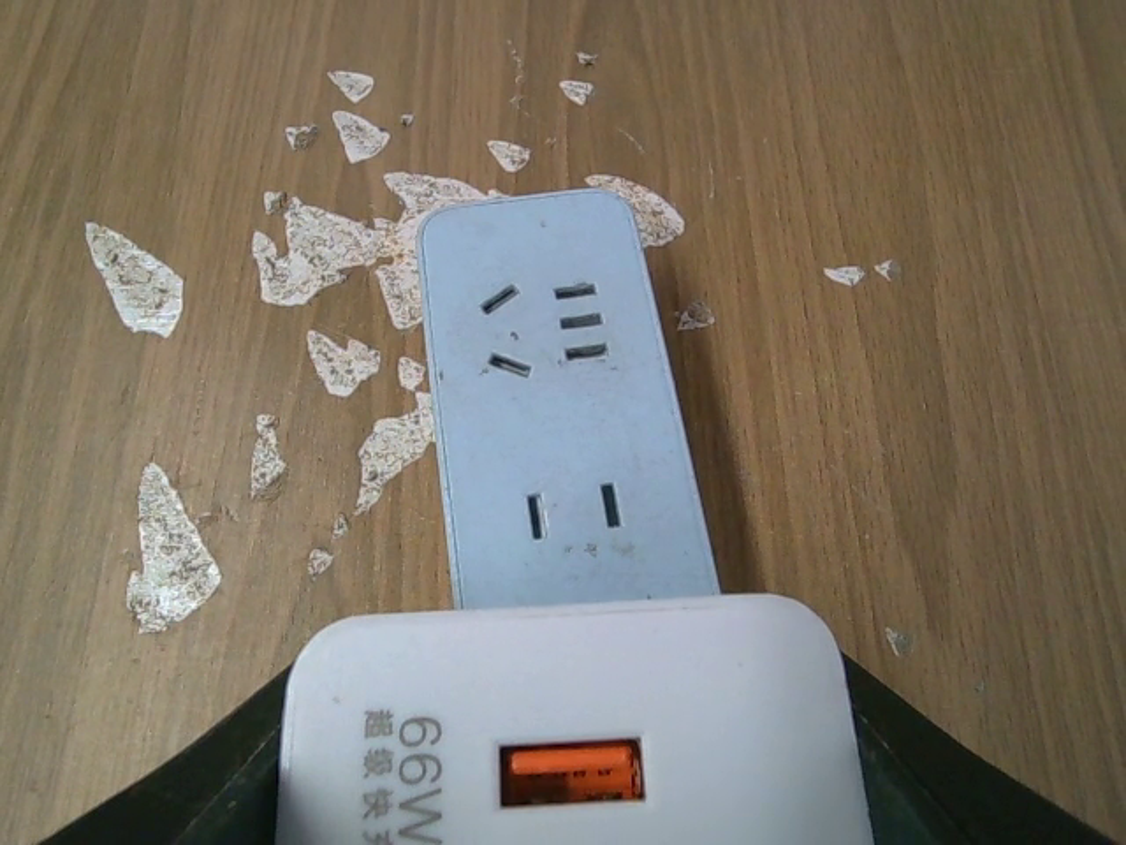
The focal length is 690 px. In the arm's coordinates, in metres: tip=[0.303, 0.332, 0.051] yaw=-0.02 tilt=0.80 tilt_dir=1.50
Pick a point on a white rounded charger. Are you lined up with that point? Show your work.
White rounded charger: pixel (574, 696)
Going straight down, the gripper lands at: (569, 661)
Offset right in the image ≈ -0.002 m
Offset up in the image ≈ -0.003 m
Image right, in the arm's axes = (cos(yaw), sin(yaw)) = (cos(-0.02), sin(-0.02)) = (1.000, -0.020)
Image up, in the arm's axes = (-sin(yaw), cos(yaw)) = (0.020, 1.000)
Move = offset right · image right + offset up · image up = -0.002 · (1.000, -0.020) + (-0.003) · (0.020, 1.000) = (-0.002, -0.003) m
New position = tip + move = (0.303, 0.332) + (-0.002, -0.003) = (0.301, 0.329) m
Distance to move = √((-0.002)² + (-0.003)²) = 0.004 m
Lined up (within 0.02 m)? 0.004 < 0.02, so yes
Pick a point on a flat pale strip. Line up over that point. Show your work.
Flat pale strip: pixel (560, 416)
Going straight down, the gripper lands at: (569, 661)
Offset right in the image ≈ -0.001 m
Offset up in the image ≈ 0.041 m
Image right, in the arm's axes = (cos(yaw), sin(yaw)) = (cos(-0.02), sin(-0.02)) = (1.000, -0.020)
Image up, in the arm's axes = (-sin(yaw), cos(yaw)) = (0.020, 1.000)
Move = offset right · image right + offset up · image up = -0.001 · (1.000, -0.020) + 0.041 · (0.020, 1.000) = (0.000, 0.041) m
New position = tip + move = (0.303, 0.332) + (0.000, 0.041) = (0.303, 0.373) m
Distance to move = √(0.000² + 0.041²) = 0.041 m
Lined up already (within 0.02 m)? 0.041 ≥ 0.02, so no
